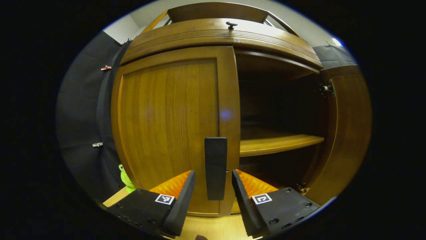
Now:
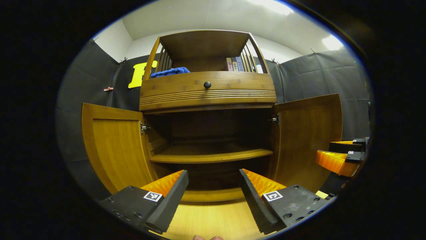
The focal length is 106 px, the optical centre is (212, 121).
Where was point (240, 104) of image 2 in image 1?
[283, 55]
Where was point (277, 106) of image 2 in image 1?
[326, 71]
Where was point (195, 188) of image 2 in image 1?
hidden
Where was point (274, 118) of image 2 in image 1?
[326, 87]
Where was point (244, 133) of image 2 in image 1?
[269, 118]
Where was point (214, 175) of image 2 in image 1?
hidden
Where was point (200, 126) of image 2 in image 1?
hidden
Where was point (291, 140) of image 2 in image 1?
[350, 116]
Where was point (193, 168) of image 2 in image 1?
hidden
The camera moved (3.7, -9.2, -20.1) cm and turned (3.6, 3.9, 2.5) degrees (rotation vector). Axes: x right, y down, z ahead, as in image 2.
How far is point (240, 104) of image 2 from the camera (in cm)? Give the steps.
Same point in image 1: (283, 55)
Lens distortion: too large to triangulate
Depth ≈ 37.2 cm
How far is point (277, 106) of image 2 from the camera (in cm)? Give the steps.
Same point in image 1: (326, 71)
Lens distortion: too large to triangulate
Depth ≈ 34.8 cm
